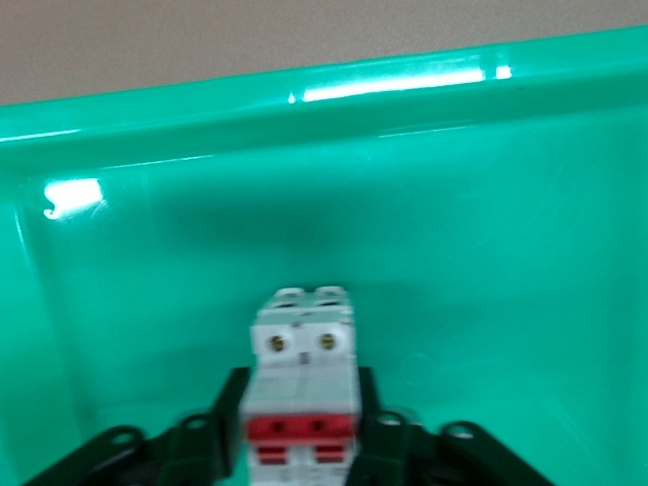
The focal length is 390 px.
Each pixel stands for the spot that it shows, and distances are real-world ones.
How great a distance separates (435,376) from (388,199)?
88mm

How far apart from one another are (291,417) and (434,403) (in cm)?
10.0

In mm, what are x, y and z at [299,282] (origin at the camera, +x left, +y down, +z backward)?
(13, 18, -180)

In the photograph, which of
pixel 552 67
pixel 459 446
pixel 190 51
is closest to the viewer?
pixel 459 446

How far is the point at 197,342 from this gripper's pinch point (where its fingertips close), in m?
0.057

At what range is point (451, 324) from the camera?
0.181 meters

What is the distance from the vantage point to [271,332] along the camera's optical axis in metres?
0.137

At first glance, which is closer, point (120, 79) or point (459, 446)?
point (459, 446)

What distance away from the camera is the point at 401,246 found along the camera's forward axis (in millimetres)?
175

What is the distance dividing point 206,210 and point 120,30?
81 millimetres

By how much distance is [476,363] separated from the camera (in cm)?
18.5

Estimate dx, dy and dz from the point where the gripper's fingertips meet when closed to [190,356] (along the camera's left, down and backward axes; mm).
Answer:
(55, -6, -24)

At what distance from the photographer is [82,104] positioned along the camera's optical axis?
0.136 meters

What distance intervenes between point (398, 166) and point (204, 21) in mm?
100

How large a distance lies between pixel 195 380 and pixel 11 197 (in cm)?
11.6

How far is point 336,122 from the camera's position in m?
0.155

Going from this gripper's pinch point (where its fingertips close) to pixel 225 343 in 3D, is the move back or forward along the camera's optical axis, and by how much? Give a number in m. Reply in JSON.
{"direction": "forward", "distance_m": 0.023}

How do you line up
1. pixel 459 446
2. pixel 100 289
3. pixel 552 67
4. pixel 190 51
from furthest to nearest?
pixel 100 289
pixel 190 51
pixel 552 67
pixel 459 446

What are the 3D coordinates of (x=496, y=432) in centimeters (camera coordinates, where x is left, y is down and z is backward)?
(-8.4, 9.3, -19.2)

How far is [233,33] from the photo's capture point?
0.525 feet

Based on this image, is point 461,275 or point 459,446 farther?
point 461,275

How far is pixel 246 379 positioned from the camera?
15.1 centimetres

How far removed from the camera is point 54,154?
157mm

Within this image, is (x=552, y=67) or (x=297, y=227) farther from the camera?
(x=297, y=227)

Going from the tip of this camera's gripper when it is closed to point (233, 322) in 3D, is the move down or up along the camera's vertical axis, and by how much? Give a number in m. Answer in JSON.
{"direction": "up", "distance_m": 0.023}

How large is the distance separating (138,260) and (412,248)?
0.411 feet

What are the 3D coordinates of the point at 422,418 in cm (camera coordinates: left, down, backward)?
(-4.7, 8.5, -19.1)
